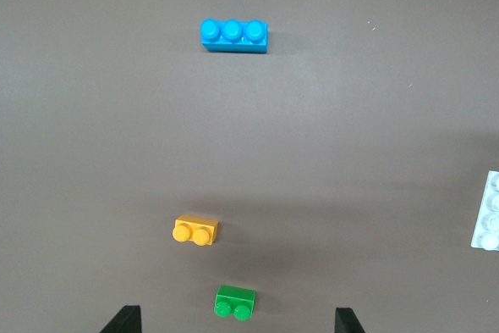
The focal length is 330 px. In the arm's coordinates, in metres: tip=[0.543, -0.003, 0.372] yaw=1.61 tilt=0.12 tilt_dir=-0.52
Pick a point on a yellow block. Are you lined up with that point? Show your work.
Yellow block: at (195, 230)
Spot straight below the gripper: (269, 183)
Gap right in the image ≈ -0.114 m
Gap up in the image ≈ -0.064 m
Image right, in the arm's axes = (cos(yaw), sin(yaw)) = (cos(1.61), sin(1.61)) = (-0.039, 0.999)
Image up, in the arm's axes = (-sin(yaw), cos(yaw)) = (-0.999, -0.039)
Move = gap right · image right + gap up · image up = -0.114 · (-0.039, 0.999) + (-0.064) · (-0.999, -0.039) = (0.068, -0.111) m
New position = tip + move = (0.543, -0.003) + (0.068, -0.111) = (0.611, -0.114) m
Distance to move = √(0.068² + (-0.111)²) = 0.130 m
Lined up (within 0.02 m)? 0.130 ≥ 0.02, so no
